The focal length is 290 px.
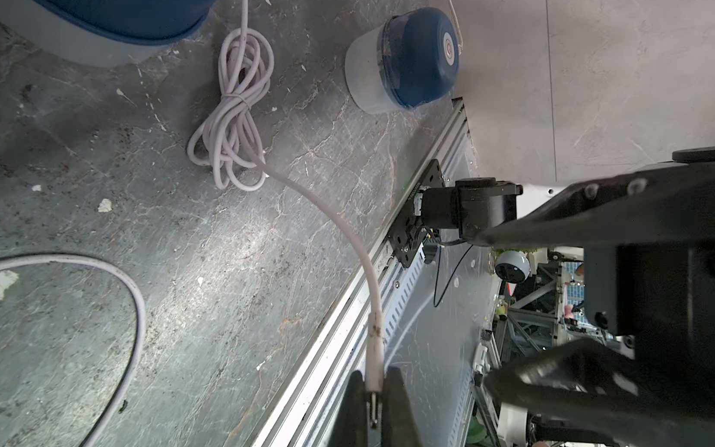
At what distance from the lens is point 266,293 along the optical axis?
0.855 feet

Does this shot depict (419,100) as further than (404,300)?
No

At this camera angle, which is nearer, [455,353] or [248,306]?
[248,306]

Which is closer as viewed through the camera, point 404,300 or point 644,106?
point 404,300

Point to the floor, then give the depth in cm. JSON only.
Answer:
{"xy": [164, 299], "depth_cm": 20.2}

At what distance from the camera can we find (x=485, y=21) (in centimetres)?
54.1

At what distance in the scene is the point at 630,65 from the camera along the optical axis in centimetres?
47.3

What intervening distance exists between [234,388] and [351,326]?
5.57 inches

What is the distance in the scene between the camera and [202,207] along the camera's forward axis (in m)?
0.220

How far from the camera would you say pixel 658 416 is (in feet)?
0.272

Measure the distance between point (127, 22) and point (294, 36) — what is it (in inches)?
7.25

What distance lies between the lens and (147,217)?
19.5 cm

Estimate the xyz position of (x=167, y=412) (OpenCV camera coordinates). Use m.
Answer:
(-0.127, 0.119, 0.204)

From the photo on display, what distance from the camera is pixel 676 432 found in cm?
8.0

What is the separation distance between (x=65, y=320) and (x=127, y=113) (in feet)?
0.378

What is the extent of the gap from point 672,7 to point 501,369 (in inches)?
24.80

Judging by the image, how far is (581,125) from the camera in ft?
1.848

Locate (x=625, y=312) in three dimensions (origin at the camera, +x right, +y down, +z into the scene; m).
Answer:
(0.120, 0.037, 0.121)

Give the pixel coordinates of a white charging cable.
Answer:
[321, 206]
